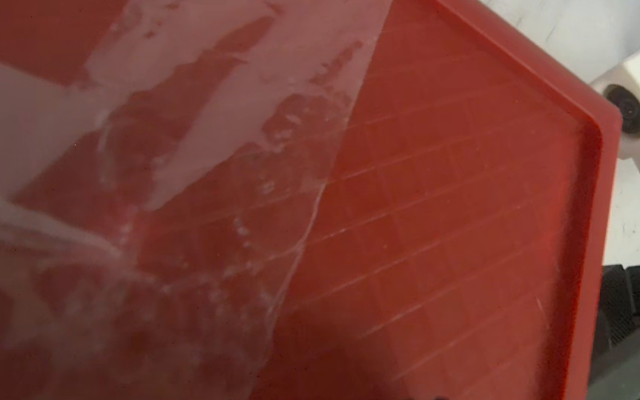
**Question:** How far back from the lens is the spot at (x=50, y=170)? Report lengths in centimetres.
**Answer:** Approx. 9.0 cm

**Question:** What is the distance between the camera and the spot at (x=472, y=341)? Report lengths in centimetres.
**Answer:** Approx. 10.6 cm

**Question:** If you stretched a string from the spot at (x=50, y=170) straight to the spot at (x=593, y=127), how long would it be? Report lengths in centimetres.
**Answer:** Approx. 12.5 cm

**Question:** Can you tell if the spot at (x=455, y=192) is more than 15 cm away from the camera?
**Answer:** No

